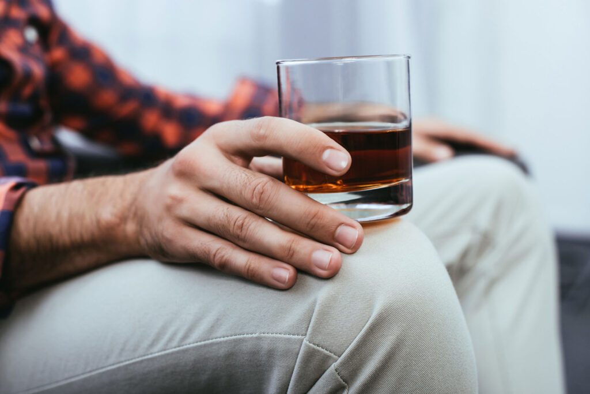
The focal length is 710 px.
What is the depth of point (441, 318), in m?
0.42
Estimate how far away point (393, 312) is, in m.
0.41
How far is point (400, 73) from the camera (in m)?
0.42
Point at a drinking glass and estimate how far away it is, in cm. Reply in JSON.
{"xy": [355, 127], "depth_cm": 42.7}
